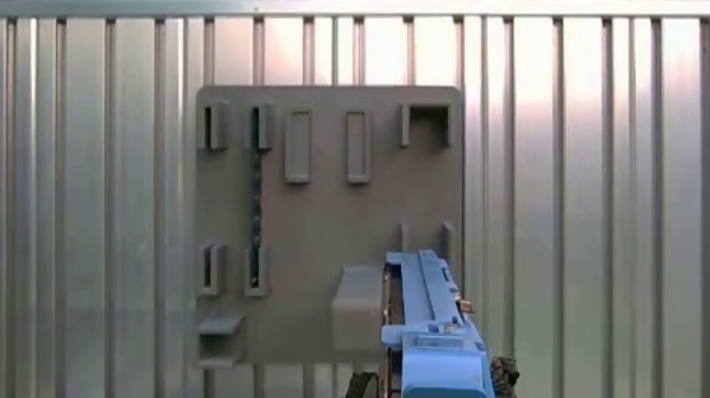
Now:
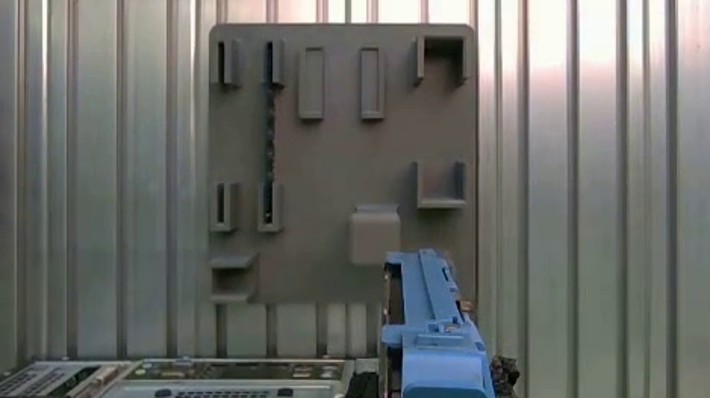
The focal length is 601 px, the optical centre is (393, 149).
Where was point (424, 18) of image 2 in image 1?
[411, 80]
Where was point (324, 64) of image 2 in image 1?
[311, 127]
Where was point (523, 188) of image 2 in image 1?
[508, 248]
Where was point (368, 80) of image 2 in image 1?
[354, 144]
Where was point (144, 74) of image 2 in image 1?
[132, 135]
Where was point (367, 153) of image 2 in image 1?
[353, 215]
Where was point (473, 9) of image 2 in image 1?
[459, 69]
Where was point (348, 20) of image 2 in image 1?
[335, 82]
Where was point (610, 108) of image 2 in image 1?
[596, 168]
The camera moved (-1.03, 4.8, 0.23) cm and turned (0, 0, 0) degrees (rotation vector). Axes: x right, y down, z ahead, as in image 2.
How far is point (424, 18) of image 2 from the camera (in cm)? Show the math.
Match in image 1: (411, 80)
Lens distortion: small
Without the rotation = (411, 80) rotated by (0, 0, 0) degrees = (411, 80)
Disparity in y = 80 − 18 = 62 px
Pixels from centre = 80 − 149 = -69 px
Depth = (focal length × move down − pixels from centre × move ahead) ÷ disparity = (601 × 4.8 − (-69) × 0.23) ÷ 62 = (2884.8 − (-15.87)) ÷ 62 = 2900.67 ÷ 62 = 46.8 cm
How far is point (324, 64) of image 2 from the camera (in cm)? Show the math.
Match in image 1: (311, 127)
Lens distortion: small
Without the rotation = (311, 127) rotated by (0, 0, 0) degrees = (311, 127)
Disparity in y = 127 − 64 = 63 px
Pixels from centre = 127 − 149 = -22 px
Depth = (focal length × move down − pixels from centre × move ahead) ÷ disparity = (601 × 4.8 − (-22) × 0.23) ÷ 63 = (2884.8 − (-5.06)) ÷ 63 = 2889.86 ÷ 63 = 45.9 cm
